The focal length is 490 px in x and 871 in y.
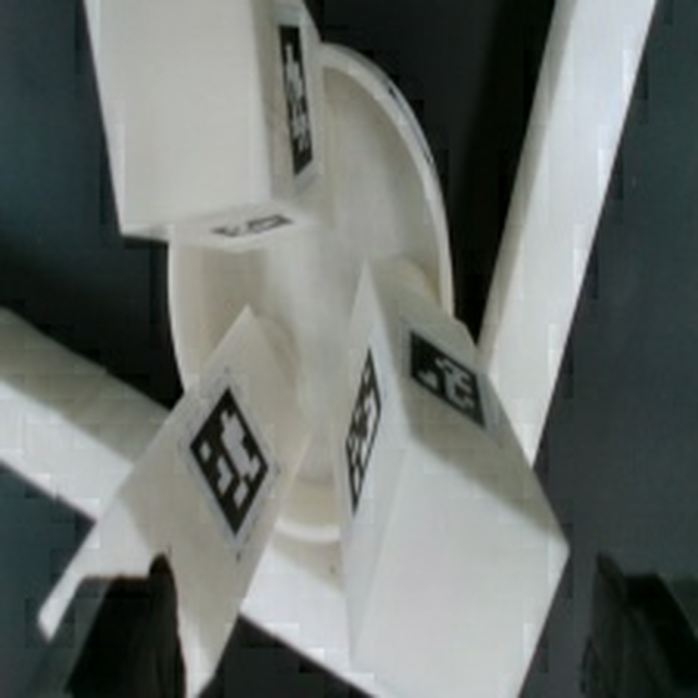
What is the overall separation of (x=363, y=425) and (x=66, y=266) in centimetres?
15.4

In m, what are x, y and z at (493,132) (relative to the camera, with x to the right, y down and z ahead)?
(0.051, -0.043, 0.178)

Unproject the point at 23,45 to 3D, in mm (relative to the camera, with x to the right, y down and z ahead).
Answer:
(-135, -69, 201)

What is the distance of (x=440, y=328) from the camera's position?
0.483ft

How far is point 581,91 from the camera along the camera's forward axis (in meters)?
0.14

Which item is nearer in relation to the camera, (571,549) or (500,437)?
(500,437)

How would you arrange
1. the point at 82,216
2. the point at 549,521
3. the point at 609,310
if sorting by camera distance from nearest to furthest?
1. the point at 549,521
2. the point at 609,310
3. the point at 82,216

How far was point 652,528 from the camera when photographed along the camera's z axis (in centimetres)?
19.6

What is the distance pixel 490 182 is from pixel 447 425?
3.47 inches

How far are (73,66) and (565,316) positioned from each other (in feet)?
0.64

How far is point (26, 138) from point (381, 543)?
190 mm

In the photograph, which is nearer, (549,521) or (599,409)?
(549,521)

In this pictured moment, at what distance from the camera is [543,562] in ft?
0.33

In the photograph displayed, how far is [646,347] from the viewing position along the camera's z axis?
0.603 feet

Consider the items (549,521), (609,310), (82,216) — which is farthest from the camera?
(82,216)

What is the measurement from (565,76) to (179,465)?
0.13 metres

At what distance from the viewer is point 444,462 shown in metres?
0.10

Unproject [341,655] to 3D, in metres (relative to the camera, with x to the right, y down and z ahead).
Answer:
(-0.005, 0.069, 0.192)

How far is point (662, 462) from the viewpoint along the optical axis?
191 mm

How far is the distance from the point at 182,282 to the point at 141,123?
79 mm

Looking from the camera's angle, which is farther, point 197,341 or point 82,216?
point 82,216

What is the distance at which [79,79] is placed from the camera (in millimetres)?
200

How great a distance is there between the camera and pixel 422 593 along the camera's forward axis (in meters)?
0.11
